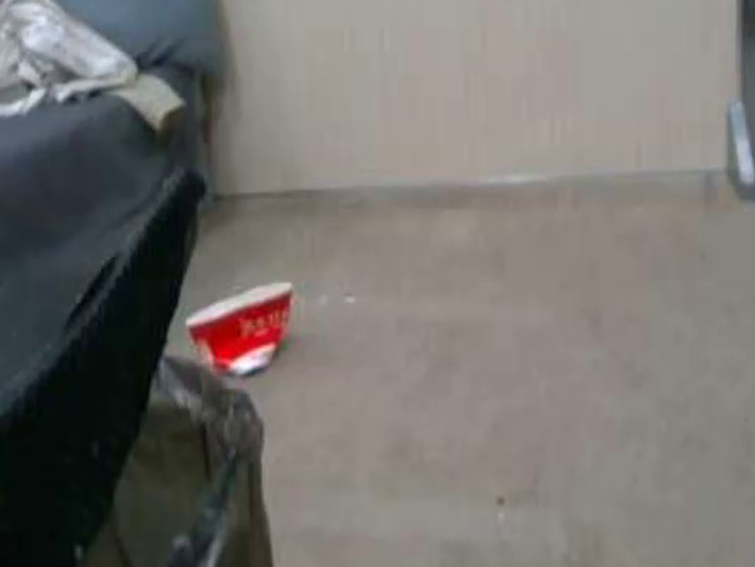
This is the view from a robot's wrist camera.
Question: Can you estimate how long the crushed red-and-white cup is?
Answer: 13.5 centimeters

